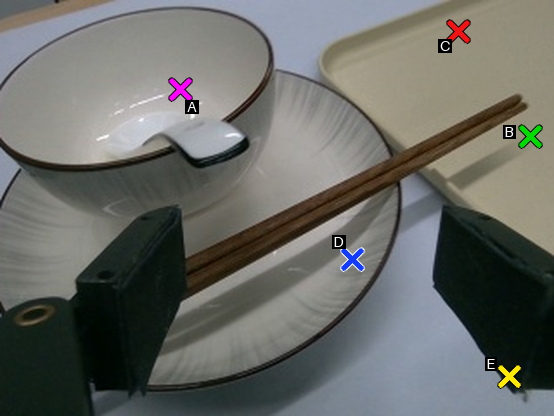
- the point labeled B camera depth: 21.2 cm
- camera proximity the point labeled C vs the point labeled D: the point labeled D
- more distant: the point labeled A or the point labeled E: the point labeled A
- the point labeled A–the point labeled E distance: 18.8 cm
